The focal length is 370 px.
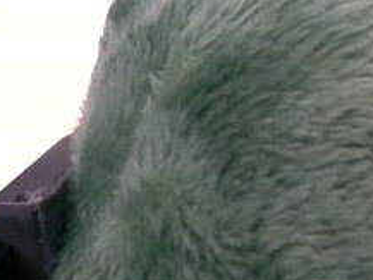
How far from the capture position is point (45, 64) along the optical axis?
0.256 m

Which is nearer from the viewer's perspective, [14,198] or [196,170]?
[196,170]

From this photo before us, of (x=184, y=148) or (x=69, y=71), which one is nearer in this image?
(x=184, y=148)

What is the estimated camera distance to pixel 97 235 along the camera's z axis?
0.226 feet

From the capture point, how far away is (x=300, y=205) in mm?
53

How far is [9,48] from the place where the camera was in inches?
10.97

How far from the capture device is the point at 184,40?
0.199 feet

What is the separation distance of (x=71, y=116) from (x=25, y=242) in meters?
0.156

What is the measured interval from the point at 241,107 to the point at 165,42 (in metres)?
0.018

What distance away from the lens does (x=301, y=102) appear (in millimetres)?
53

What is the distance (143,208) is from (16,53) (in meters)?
0.248

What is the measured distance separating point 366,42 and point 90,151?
52mm

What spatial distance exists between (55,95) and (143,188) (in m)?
0.196

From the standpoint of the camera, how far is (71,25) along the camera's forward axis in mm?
262

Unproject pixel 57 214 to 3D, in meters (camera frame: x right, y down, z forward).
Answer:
(-0.026, 0.015, 0.080)

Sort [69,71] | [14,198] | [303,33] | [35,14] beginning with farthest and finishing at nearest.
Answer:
[35,14], [69,71], [14,198], [303,33]

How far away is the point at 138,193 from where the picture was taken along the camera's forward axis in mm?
63

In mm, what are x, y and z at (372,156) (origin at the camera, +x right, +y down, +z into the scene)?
(27, 3, 50)

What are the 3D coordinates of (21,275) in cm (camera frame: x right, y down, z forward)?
(-3.4, 2.8, 8.4)

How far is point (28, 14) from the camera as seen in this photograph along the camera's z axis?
0.286 meters

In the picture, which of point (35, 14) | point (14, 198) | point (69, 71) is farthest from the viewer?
point (35, 14)

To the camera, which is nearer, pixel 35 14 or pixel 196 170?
pixel 196 170
